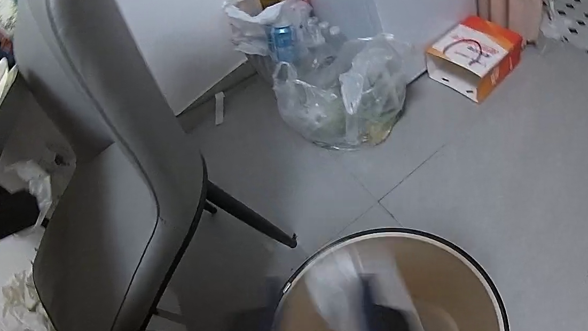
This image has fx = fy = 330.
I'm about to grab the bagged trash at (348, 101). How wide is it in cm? 34.4 centimeters.
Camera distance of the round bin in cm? 33.3 centimeters.
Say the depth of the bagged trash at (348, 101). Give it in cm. 75.3 centimeters.
